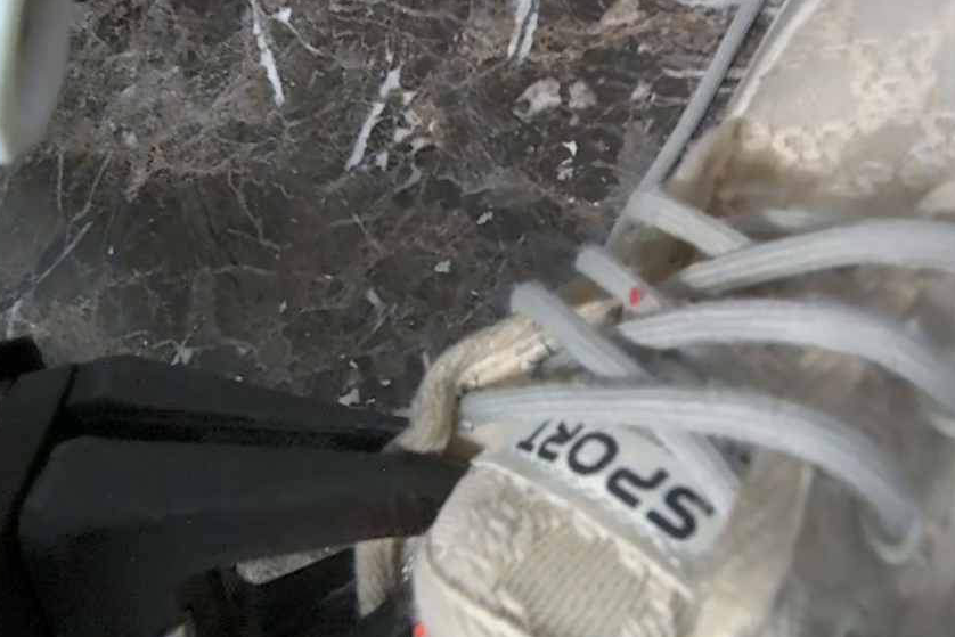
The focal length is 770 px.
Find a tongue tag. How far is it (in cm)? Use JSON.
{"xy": [603, 465], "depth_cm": 9.4}
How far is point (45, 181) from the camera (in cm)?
39.3
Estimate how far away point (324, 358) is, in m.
0.266
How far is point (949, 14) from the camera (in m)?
0.112
